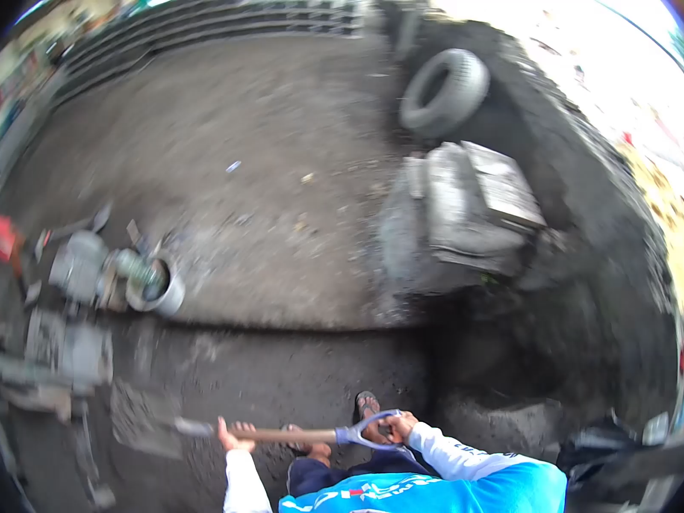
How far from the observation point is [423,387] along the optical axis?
3.962ft

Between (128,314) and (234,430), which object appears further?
(128,314)

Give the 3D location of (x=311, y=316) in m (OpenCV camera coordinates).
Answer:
(-0.139, 0.266, 1.153)

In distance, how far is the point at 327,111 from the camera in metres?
1.816

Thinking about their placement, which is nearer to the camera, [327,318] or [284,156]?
[327,318]

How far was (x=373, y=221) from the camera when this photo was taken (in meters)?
1.382

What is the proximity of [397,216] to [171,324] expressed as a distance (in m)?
1.359

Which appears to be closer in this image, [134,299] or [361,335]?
[134,299]

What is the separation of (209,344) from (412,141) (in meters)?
1.747

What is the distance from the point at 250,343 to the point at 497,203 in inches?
51.03

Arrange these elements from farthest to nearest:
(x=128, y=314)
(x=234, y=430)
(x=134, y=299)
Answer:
(x=128, y=314)
(x=134, y=299)
(x=234, y=430)

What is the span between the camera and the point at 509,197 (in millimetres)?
865

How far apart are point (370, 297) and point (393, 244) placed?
0.275m

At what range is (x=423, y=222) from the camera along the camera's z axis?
39.57 inches

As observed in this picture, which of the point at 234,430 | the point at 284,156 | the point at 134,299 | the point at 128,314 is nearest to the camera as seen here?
the point at 234,430

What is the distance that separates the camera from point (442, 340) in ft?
4.020

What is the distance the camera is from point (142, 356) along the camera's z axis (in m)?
1.045

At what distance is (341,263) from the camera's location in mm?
1263

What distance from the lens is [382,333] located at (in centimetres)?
133.4

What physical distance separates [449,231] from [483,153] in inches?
17.16

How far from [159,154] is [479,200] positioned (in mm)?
1976

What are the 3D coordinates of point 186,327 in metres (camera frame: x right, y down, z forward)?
(-0.855, 0.386, 1.224)

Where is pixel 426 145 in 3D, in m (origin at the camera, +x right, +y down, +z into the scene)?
(0.538, -0.713, 1.521)
